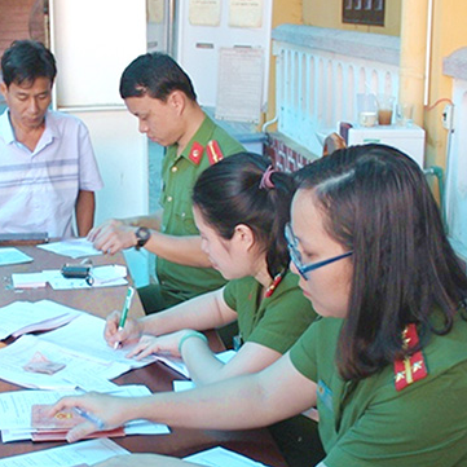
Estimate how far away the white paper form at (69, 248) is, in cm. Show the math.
Edges: (37, 245), (101, 253)
True span ≈ 22.3 cm
Apparent span = sqrt((101 - 37)^2 + (253 - 245)^2) = 64 px
Focal length ≈ 960 px
Depth = focal length * true span / apparent span = 960 * 22.3 / 64 = 334.5 cm
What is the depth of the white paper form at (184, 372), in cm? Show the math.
Edges: (156, 360), (235, 352)
True span ≈ 18.4 cm
Apparent span = sqrt((235 - 156)^2 + (360 - 352)^2) = 79 px
Depth = focal length * true span / apparent span = 960 * 18.4 / 79 = 223.6 cm
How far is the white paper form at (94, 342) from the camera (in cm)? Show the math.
Edges: (40, 336), (154, 360)
True span ≈ 28.4 cm
Apparent span = sqrt((154 - 40)^2 + (360 - 336)^2) = 116 px
Depth = focal length * true span / apparent span = 960 * 28.4 / 116 = 235.0 cm
